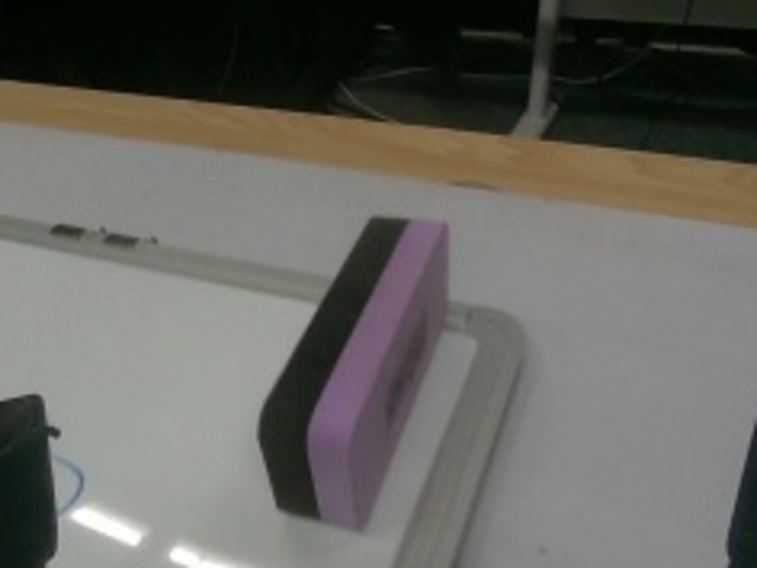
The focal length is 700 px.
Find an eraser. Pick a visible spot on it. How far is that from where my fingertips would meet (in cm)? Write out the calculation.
Where the fingertips would meet: at (374, 425), depth ≈ 11.2 cm
Eraser: at (364, 367), depth ≈ 20.6 cm
Forward = object depth − fingertip depth = 20.6 − 11.2 = 9.4 cm
Right of the fingertips ≈ 0.4 cm
Down from the fingertips ≈ -1.2 cm
Straight-line distance = √(forward² + right² + down²) = √(9.4² + 0.4² + (-1.2)²) = 9.5 cm
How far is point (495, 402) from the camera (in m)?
0.255
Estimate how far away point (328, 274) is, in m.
0.327
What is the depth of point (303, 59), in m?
1.862
